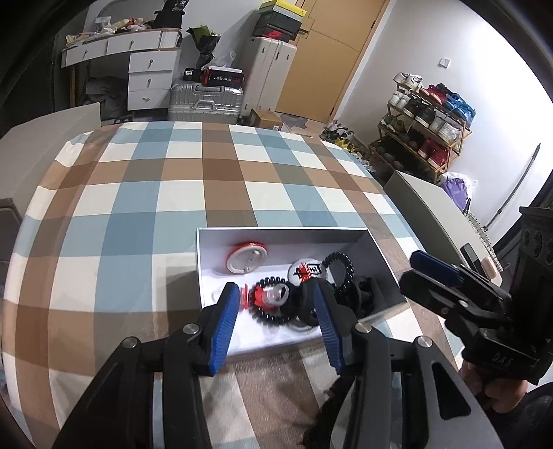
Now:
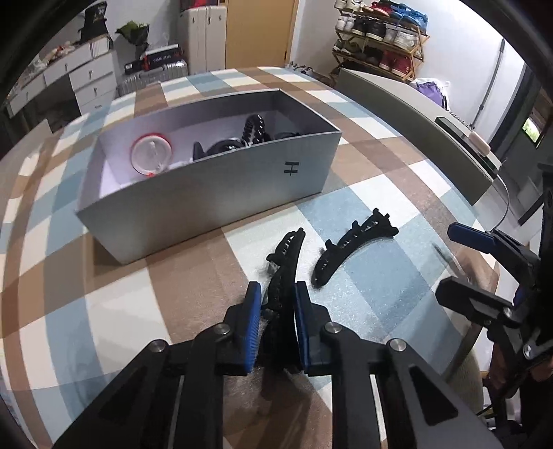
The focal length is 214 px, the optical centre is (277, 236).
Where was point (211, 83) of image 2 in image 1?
[282, 152]
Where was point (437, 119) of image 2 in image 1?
[462, 248]
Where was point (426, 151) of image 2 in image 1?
hidden
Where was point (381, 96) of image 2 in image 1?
[423, 212]
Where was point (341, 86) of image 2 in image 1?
[391, 189]
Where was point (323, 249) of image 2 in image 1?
hidden
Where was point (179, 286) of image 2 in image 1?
[263, 391]
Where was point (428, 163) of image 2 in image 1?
hidden
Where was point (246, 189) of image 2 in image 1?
hidden
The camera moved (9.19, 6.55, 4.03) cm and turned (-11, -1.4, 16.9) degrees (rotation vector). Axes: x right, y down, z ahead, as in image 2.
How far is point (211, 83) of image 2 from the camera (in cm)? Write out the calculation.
Same point in image 1: (282, 152)
Lens distortion: too large to triangulate
Depth ≈ 34.0 cm
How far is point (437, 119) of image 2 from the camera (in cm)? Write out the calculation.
Same point in image 1: (462, 248)
Lens distortion: too large to triangulate
Depth ≈ 27.0 cm
